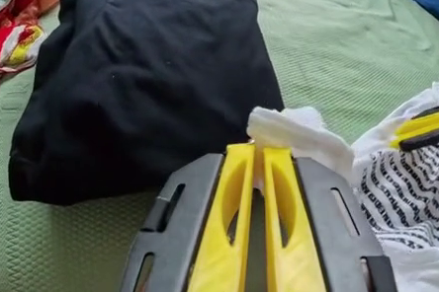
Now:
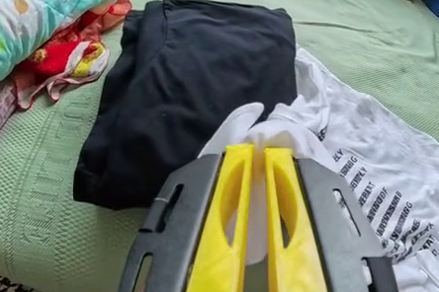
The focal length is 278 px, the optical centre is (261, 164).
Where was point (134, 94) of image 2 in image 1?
[74, 56]
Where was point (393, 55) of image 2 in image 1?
[352, 15]
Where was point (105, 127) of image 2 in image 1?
[41, 103]
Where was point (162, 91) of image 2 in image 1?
[109, 51]
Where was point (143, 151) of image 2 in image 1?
[91, 122]
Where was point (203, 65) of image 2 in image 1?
[154, 21]
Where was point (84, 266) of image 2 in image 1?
[44, 283]
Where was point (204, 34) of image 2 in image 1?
out of view
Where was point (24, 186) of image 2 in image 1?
out of view
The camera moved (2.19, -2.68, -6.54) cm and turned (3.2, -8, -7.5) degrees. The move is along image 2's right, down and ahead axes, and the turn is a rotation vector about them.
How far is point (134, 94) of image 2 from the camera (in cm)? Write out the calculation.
Match in image 1: (74, 56)
Lens distortion: too large to triangulate
Depth ≈ 32.0 cm
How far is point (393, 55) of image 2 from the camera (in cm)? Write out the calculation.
Match in image 1: (352, 15)
Lens distortion: too large to triangulate
Depth ≈ 91.7 cm
